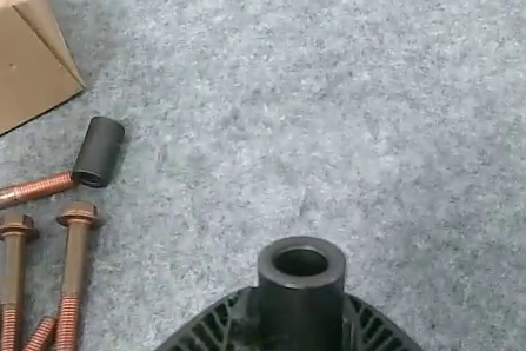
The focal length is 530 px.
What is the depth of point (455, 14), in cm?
30.3
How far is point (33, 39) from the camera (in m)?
0.268
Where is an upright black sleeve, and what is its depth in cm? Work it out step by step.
Location: (300, 291)
Opposite edges: (248, 319), (343, 324)
Span in the image = √((343 - 248)² + (324 - 319)²) = 95 px
Physical span ≈ 2.0 cm
Distance from the camera = focal length × physical span / span in the image = 530 × 2.0 / 95 = 11.2 cm
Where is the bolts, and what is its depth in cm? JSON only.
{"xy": [72, 278], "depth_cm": 25.0}
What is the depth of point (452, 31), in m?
0.299
